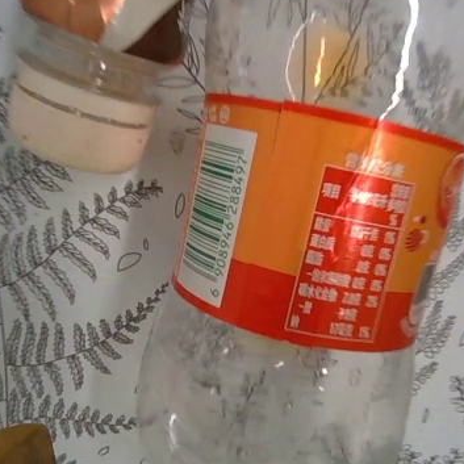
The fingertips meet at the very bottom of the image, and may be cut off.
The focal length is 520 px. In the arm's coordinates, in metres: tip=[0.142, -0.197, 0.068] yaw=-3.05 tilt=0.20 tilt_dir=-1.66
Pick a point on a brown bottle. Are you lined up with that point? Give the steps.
Brown bottle: at (87, 99)
Where the gripper would land: (254, 319)
Offset right in the image ≈ -0.034 m
Offset up in the image ≈ 0.063 m
Image right, in the arm's axes = (cos(yaw), sin(yaw)) = (cos(-3.05), sin(-3.05)) = (-0.996, -0.091)
Image up, in the arm's axes = (-sin(yaw), cos(yaw)) = (0.091, -0.996)
Move = offset right × image right + offset up × image up = -0.034 × (-0.996, -0.091) + 0.063 × (0.091, -0.996) = (0.040, -0.060) m
New position = tip + move = (0.142, -0.197) + (0.040, -0.060) = (0.182, -0.257) m
Distance to move = √(0.040² + (-0.060)²) = 0.072 m
Lined up (within 0.02 m)? 0.072 ≥ 0.02, so no
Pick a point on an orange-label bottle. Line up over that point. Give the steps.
Orange-label bottle: at (297, 242)
Where the gripper would land: (254, 319)
Offset right in the image ≈ 0.007 m
Offset up in the image ≈ 0.036 m
Image right, in the arm's axes = (cos(yaw), sin(yaw)) = (cos(-3.05), sin(-3.05)) = (-0.996, -0.091)
Image up, in the arm's axes = (-sin(yaw), cos(yaw)) = (0.091, -0.996)
Move = offset right × image right + offset up × image up = 0.007 × (-0.996, -0.091) + 0.036 × (0.091, -0.996) = (-0.004, -0.036) m
New position = tip + move = (0.142, -0.197) + (-0.004, -0.036) = (0.138, -0.233) m
Distance to move = √((-0.004)² + (-0.036)²) = 0.036 m
Lined up already (within 0.02 m)? 0.036 ≥ 0.02, so no
